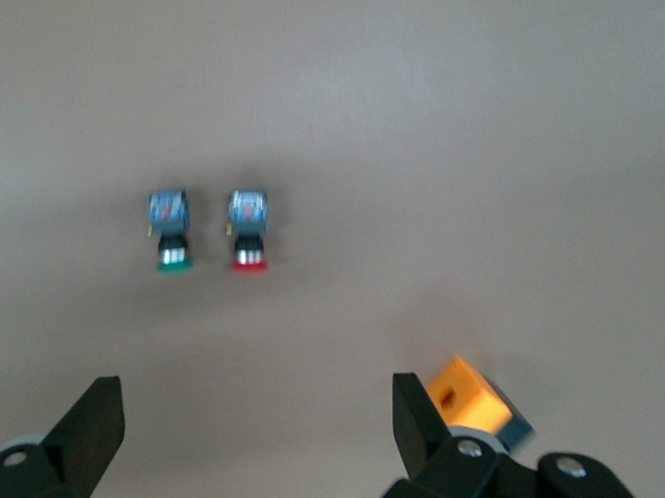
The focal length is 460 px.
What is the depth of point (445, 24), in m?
0.438
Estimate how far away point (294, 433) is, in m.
0.511
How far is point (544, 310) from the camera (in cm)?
48.6
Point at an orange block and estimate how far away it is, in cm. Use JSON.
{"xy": [466, 402], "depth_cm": 43.3}
